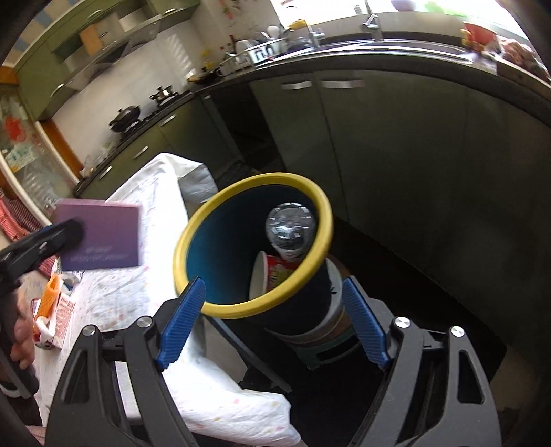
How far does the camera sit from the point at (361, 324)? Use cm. Estimated at 8.2 centimeters.
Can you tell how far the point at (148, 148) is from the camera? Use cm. It's roughly 134.9 centimeters from the lens.
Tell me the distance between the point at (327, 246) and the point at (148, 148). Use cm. About 163.7 centimeters, straight-line.
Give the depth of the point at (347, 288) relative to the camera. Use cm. Estimated at 10.4 centimeters.
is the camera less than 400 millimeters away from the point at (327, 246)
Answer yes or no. yes
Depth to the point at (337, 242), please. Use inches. About 36.4 inches from the camera.
